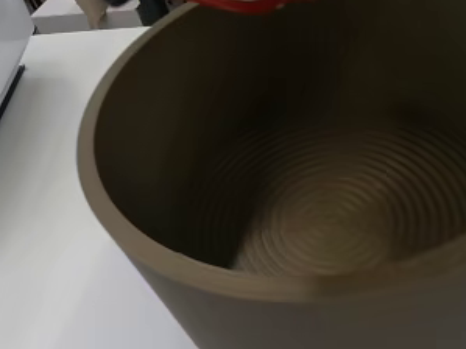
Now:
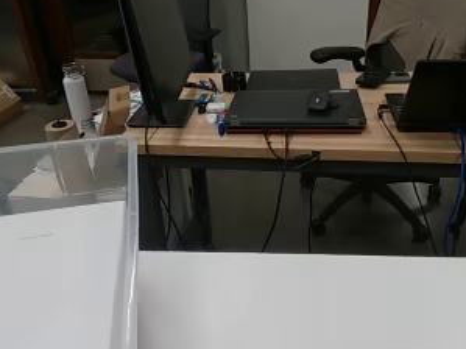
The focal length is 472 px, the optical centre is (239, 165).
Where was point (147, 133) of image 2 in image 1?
out of view
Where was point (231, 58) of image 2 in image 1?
out of view
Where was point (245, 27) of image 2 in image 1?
out of view
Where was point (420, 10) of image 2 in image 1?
out of view
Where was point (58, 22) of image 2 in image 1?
out of view
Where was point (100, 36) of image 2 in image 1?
out of view
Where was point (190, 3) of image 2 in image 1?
out of view
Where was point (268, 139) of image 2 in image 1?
out of view
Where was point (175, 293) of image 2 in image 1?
[80, 67]
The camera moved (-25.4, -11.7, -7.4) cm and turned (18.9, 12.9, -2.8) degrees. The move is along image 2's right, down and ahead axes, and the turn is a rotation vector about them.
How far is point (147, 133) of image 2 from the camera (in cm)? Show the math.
Same point in image 1: out of view, so can't triangulate
Depth by eye ≈ 124.2 cm
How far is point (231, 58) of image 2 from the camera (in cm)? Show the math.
Same point in image 1: out of view, so can't triangulate
Depth by eye ≈ 315.4 cm
